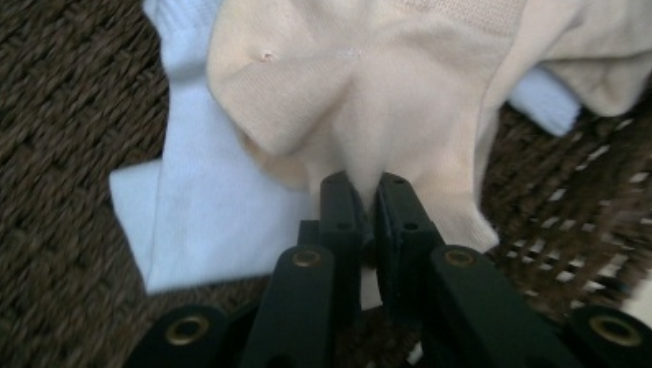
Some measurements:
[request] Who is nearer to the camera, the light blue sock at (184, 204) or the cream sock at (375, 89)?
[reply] cream sock
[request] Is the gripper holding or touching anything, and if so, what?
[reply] A cream-coloured sock
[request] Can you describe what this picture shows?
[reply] A black two-fingered gripper is pinching cream fabric from a small pile of cream and pale blue socks on a dark brown woven surface.
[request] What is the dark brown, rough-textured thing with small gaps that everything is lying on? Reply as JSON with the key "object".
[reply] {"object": "woven surface"}
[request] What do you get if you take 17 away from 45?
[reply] 28
